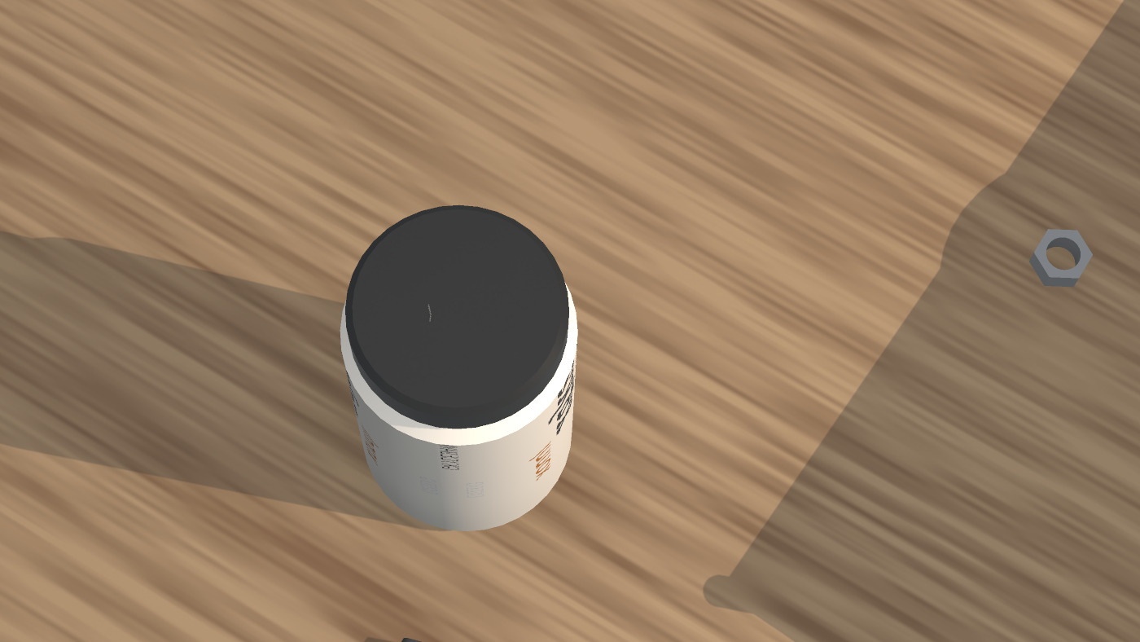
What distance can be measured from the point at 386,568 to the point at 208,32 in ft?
0.615

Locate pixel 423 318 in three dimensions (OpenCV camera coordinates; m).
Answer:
(-0.038, -0.001, 0.666)

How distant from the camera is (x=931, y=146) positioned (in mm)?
815

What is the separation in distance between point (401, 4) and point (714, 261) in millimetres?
134

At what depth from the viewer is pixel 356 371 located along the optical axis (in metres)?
0.680

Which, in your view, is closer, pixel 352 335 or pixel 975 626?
pixel 352 335

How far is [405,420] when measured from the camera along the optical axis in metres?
0.676

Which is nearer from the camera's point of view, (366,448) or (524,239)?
(524,239)

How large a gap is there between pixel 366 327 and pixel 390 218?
143 millimetres

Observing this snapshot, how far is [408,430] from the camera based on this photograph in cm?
67.6

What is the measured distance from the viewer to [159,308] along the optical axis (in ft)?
2.603

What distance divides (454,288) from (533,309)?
0.022 metres

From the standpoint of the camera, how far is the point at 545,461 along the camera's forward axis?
0.731 m

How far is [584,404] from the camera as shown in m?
0.786

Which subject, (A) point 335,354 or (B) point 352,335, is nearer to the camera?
(B) point 352,335

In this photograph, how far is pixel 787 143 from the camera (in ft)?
2.672

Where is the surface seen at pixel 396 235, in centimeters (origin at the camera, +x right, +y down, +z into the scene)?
(-4.6, -2.3, 67.4)
